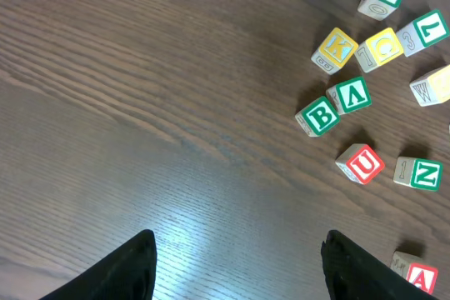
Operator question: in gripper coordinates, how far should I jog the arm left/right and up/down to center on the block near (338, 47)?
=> In the end effector's frame, pointing the fingers straight at the block near (338, 47) calls for a shift of 10.0 cm to the right and 4.7 cm up.
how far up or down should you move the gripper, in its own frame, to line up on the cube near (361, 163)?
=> The TCP, moving up or down in the gripper's frame to center on the cube near (361, 163), needs to go 5.9 cm down.
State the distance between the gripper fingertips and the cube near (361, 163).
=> From the fingertips, the distance to the cube near (361, 163) comes to 21.6 cm.
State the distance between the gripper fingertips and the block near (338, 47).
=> From the fingertips, the distance to the block near (338, 47) comes to 24.1 cm.
